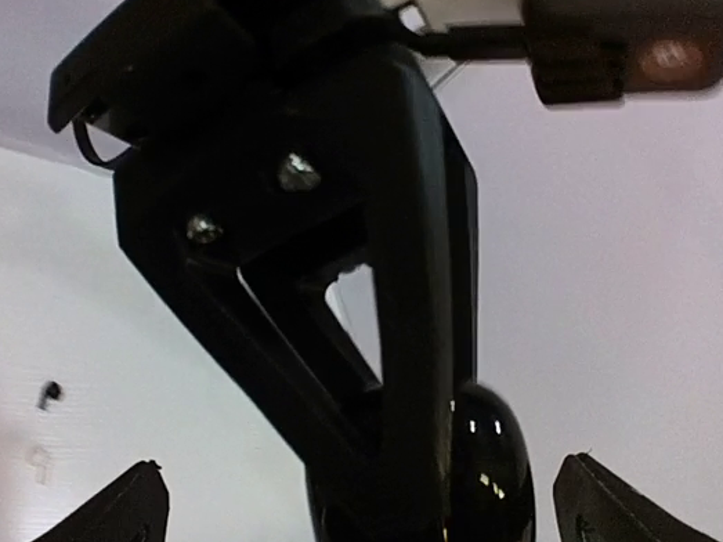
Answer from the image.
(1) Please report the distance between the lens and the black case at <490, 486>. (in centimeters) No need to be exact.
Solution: 8 cm
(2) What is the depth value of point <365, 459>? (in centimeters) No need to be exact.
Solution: 8 cm
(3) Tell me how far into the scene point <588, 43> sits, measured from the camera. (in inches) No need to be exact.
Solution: 3 in
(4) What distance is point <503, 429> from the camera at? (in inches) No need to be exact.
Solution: 3 in
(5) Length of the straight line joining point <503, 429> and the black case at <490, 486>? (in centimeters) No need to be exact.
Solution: 1 cm
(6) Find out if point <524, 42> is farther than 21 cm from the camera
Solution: no
